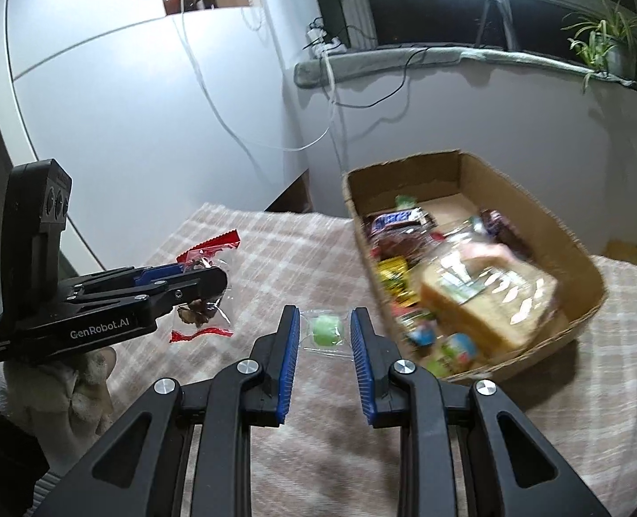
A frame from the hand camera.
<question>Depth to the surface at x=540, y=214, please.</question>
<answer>0.189 m</answer>
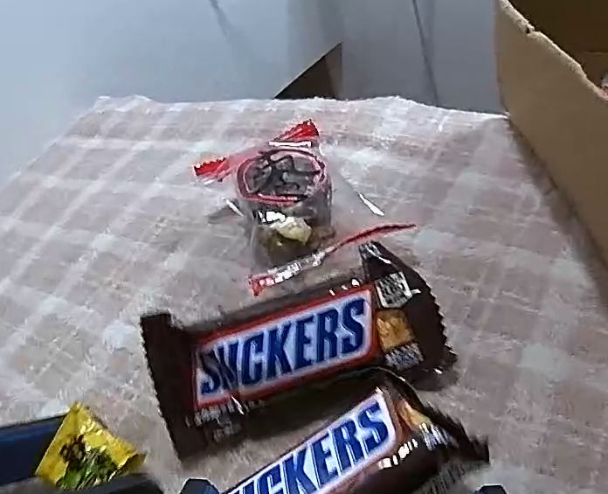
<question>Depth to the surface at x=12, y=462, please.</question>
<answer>0.132 m</answer>
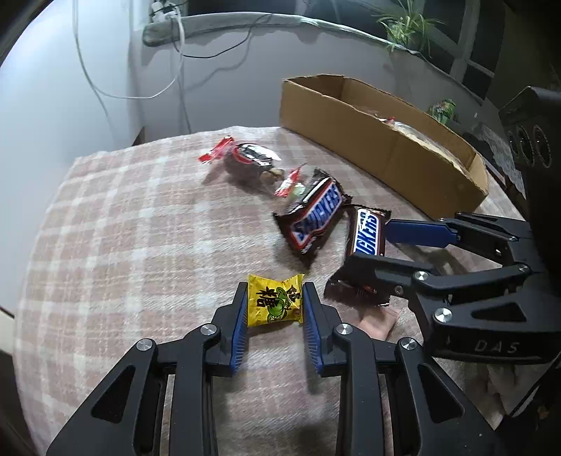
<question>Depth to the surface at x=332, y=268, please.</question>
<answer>0.139 m</answer>
